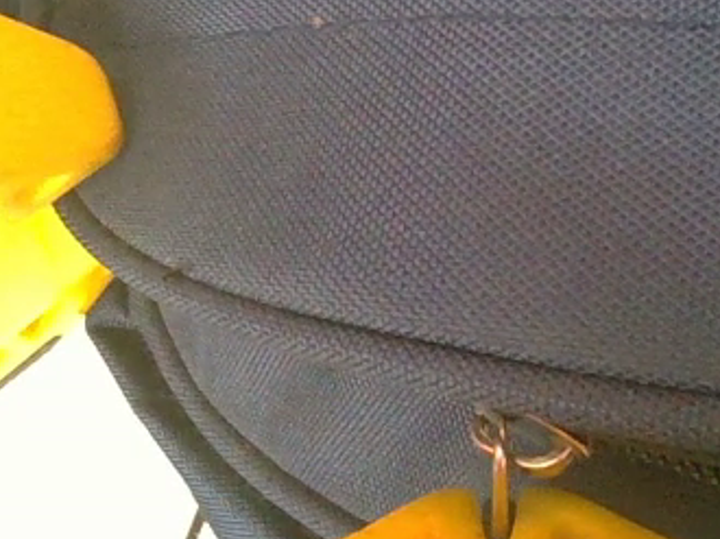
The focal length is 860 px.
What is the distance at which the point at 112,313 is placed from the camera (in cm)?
16.9

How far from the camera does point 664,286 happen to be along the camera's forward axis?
0.251 feet

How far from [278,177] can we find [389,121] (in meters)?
0.017

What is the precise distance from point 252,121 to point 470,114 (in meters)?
0.032

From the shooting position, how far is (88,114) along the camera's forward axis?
118 mm

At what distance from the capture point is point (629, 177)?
0.078 m

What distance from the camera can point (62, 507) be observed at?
0.257 metres

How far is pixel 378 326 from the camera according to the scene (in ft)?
0.301

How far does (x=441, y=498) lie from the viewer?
88 millimetres

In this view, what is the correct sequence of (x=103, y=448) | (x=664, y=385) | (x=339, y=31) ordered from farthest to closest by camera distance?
1. (x=103, y=448)
2. (x=339, y=31)
3. (x=664, y=385)

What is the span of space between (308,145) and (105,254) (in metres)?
0.035

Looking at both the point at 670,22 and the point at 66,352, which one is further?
the point at 66,352

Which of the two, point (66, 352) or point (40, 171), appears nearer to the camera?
point (40, 171)

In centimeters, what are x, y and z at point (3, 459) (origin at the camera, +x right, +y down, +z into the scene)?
(-10.2, 5.4, 26.7)

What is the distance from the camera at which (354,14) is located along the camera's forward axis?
0.099 metres

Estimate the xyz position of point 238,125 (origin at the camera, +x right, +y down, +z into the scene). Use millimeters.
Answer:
(-15, -18, 110)

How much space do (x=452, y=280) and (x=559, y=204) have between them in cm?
1.4

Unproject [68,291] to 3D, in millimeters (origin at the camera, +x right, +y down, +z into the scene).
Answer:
(-48, 3, 153)

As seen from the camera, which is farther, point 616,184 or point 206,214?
point 206,214

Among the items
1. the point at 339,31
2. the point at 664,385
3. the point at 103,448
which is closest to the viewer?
the point at 664,385

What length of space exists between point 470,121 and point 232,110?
36mm

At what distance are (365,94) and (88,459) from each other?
18.8cm

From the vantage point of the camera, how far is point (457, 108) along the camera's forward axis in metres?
0.089
